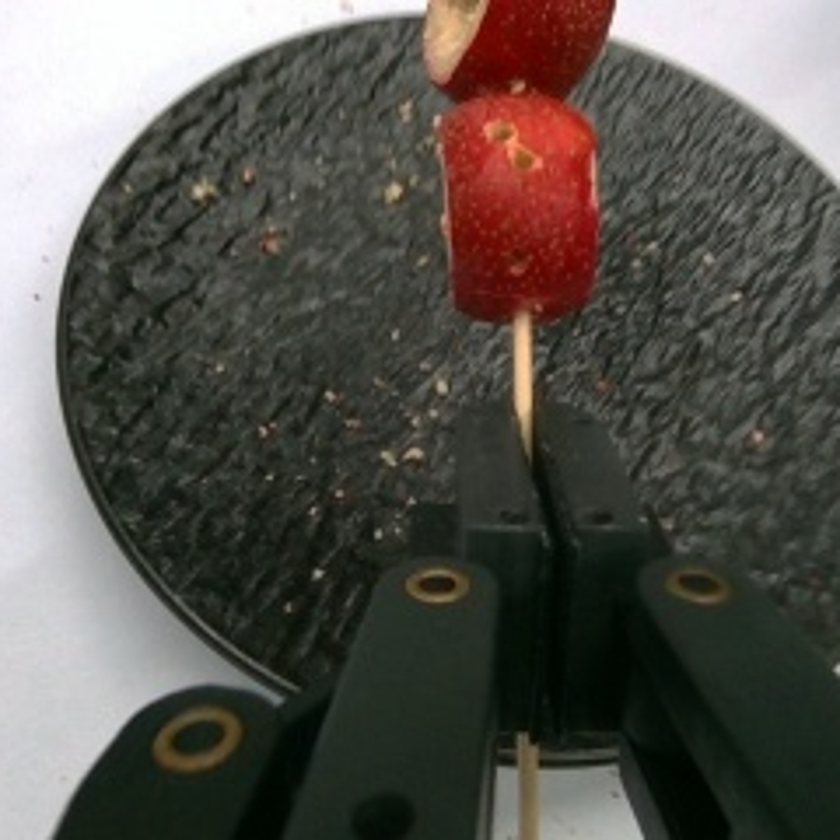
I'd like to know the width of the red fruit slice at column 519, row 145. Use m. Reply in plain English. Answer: In reality, the red fruit slice at column 519, row 145 is 0.019 m wide.
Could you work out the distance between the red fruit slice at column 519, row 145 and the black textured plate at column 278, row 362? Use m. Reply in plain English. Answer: The red fruit slice at column 519, row 145 and the black textured plate at column 278, row 362 sit about 0.100 m from each other.
